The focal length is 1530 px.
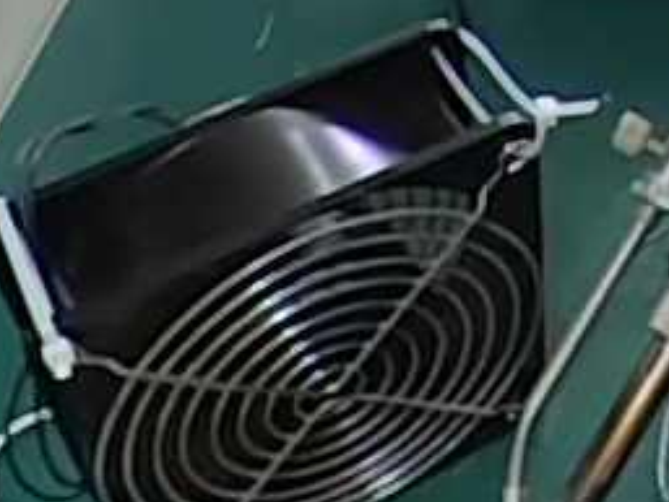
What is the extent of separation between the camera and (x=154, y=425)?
1.114 ft

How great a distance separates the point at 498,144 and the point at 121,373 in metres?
0.09

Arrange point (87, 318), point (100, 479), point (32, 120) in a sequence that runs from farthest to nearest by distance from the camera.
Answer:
1. point (32, 120)
2. point (100, 479)
3. point (87, 318)

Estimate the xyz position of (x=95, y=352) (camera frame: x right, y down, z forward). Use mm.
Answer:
(-50, 21, 320)

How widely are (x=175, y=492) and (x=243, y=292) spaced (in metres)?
0.07

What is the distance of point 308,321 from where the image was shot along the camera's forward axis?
1.122 feet

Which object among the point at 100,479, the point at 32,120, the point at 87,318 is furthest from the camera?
the point at 32,120

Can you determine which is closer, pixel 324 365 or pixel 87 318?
pixel 87 318

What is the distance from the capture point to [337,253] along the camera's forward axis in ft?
1.09

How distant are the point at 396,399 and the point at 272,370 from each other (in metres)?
0.04

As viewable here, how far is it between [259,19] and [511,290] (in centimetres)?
19.4

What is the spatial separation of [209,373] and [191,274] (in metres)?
0.03

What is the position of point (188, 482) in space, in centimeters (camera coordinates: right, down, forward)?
(-3.5, 5.5, 36.7)

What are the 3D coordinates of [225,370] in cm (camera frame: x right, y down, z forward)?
(-2.4, 2.6, 33.8)

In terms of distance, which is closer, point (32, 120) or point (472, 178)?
point (472, 178)

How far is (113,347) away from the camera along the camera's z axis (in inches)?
12.65

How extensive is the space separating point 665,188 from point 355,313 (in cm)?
8.5

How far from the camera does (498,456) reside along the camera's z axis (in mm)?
414

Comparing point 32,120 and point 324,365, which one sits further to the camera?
point 32,120

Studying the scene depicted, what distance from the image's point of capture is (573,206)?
0.45 meters

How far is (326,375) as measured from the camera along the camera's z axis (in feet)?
1.18

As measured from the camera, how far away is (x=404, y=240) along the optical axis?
338 mm

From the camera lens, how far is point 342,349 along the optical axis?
35.4 centimetres
